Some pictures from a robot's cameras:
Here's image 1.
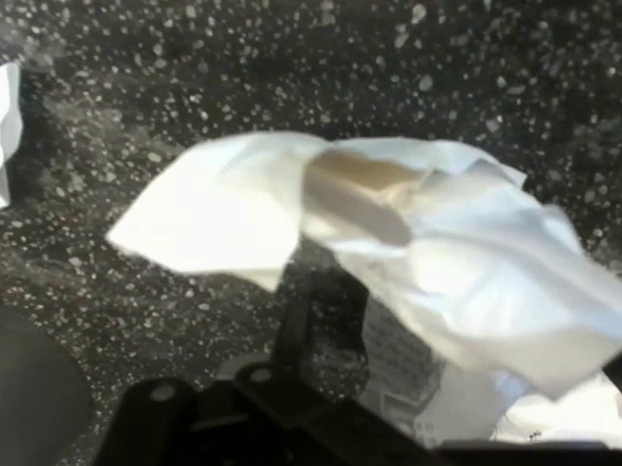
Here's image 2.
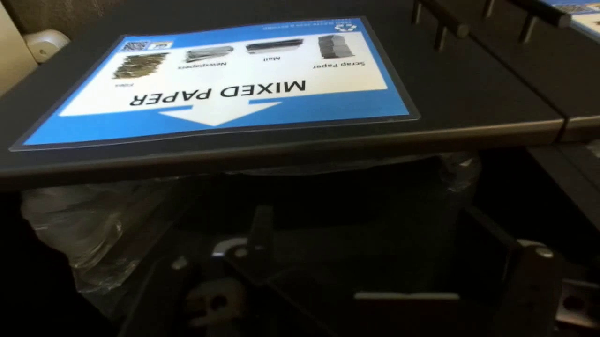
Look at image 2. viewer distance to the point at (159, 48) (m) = 0.374
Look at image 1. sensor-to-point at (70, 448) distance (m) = 0.259
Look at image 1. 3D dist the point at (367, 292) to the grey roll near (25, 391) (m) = 0.134
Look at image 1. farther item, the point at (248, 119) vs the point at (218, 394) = point at (248, 119)
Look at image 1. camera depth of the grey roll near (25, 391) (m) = 0.211
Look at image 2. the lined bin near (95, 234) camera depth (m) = 0.329
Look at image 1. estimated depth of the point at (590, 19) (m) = 0.125
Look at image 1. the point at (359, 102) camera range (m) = 0.149
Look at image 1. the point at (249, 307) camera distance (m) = 0.193
